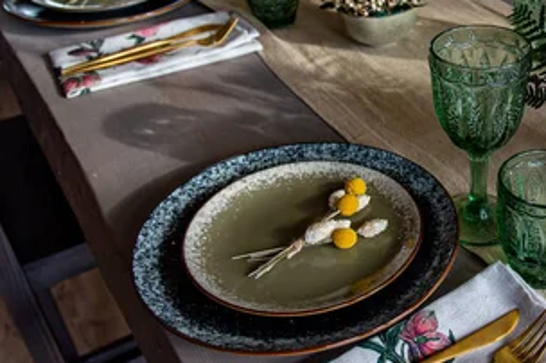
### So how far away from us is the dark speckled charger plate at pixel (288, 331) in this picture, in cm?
74.9 centimetres.

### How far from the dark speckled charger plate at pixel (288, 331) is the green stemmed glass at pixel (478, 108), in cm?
23.1 centimetres.

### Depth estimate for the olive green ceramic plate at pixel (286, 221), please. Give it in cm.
85.5 centimetres.

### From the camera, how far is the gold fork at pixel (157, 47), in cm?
114.3 centimetres.

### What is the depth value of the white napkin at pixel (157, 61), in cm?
111.8 centimetres.

